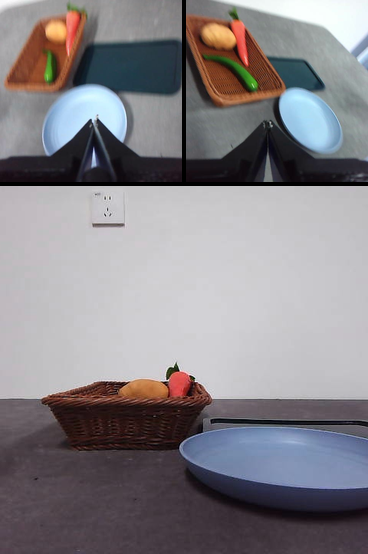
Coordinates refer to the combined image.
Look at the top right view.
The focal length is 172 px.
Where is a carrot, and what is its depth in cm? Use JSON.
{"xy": [240, 36], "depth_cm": 49.3}
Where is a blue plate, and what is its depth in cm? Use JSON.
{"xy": [310, 121], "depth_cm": 48.6}
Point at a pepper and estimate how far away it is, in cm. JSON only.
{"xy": [242, 73], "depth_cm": 42.3}
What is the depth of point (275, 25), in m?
0.812
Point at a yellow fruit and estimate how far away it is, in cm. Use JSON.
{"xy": [218, 36], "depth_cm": 44.7}
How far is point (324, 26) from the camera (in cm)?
113.8
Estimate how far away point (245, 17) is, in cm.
72.2
